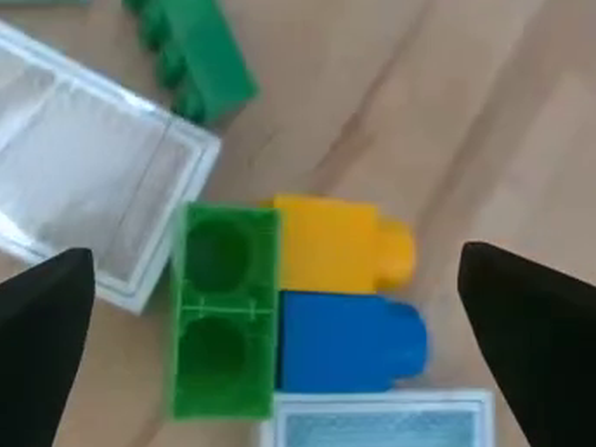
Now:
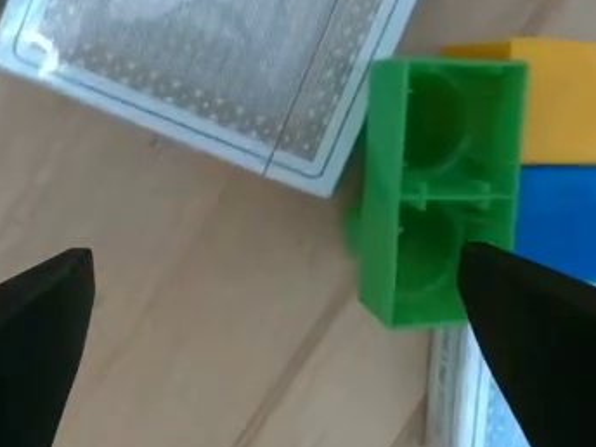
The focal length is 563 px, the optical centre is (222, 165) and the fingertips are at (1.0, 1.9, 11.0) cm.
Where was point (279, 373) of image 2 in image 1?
out of view
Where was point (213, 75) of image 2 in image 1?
[53, 212]
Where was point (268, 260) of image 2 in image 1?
[97, 374]
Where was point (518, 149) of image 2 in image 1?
[275, 274]
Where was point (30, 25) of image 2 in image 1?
out of view
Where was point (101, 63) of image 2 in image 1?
out of view
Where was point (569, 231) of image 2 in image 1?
[330, 347]
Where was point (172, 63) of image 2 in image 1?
[21, 200]
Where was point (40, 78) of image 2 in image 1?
out of view
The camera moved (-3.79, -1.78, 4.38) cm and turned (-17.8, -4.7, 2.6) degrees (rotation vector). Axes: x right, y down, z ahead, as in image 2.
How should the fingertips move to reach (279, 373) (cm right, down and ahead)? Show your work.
Same point in image 1: out of view, so can't triangulate
Estimated depth: about 17.0 cm
Right of the camera = (x - centre x) * depth / focal length = (279 - 222) * 17.0 / 563 = 1.7 cm
Down from the camera = (y - centre y) * depth / focal length = (373 - 165) * 17.0 / 563 = 6.3 cm
From the fingertips = (right, down, depth) - fingertips = (1.7, 6.3, 17.0) - (1.0, 1.9, 11.0) = (0.7, 4.4, 6.0) cm
Is that point where the fingertips would close? no
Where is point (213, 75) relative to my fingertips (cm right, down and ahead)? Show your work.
Same point in image 1: (53, 212)
Lens distortion: small
Without the rotation = (53, 212) rotated by (17.8, 4.7, -2.6) degrees = (98, 42)
Shift in x = 98 - 213 = -115 px
Pixels from centre = 98 - 222 = -124 px
Depth = (focal length * move right - pixels from centre * move ahead) / shift = (563 * (-3.79) - (-124) * 4.38) / (-115) = (-2133.77 - (-543.12)) / (-115) = -1590.65 / (-115) = 13.8 cm
Right of the camera = (x - centre x) * depth / focal length = (213 - 222) * 13.8 / 563 = -0.2 cm
Down from the camera = (y - centre y) * depth / focal length = (75 - 165) * 13.8 / 563 = -2.2 cm
From the fingertips = (right, down, depth) - fingertips = (-0.2, -2.2, 13.8) - (1.0, 1.9, 11.0) = (-1.2, -4.1, 2.8) cm
Is that point where the fingertips would close? no
